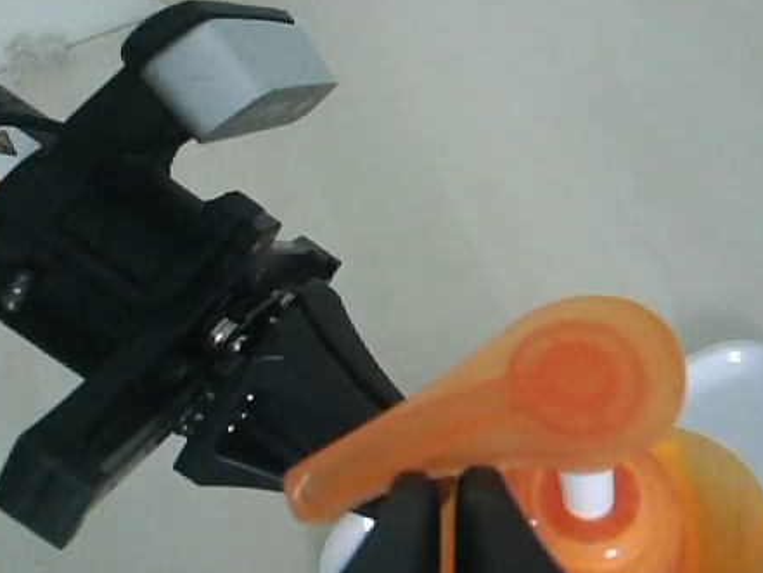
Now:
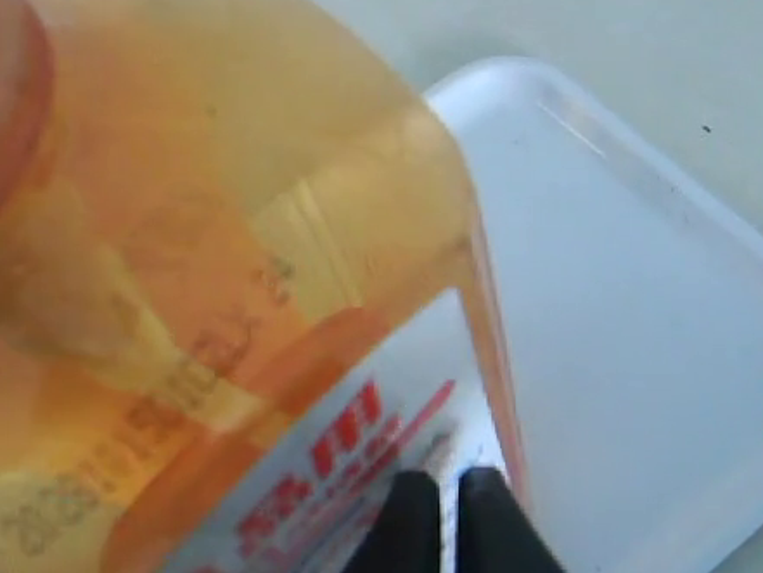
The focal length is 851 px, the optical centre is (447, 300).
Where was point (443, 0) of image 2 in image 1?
[708, 282]
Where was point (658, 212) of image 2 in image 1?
out of view
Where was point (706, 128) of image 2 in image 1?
out of view
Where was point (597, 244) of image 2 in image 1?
out of view
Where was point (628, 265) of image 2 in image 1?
out of view
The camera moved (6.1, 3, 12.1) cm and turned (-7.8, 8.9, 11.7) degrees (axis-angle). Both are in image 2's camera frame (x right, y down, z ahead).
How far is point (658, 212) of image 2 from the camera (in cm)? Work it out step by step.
Match in image 1: out of view, so can't triangulate
Depth by eye ≈ 30.2 cm
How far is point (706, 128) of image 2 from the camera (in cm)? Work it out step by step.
Match in image 1: out of view, so can't triangulate
Depth by eye ≈ 31.8 cm
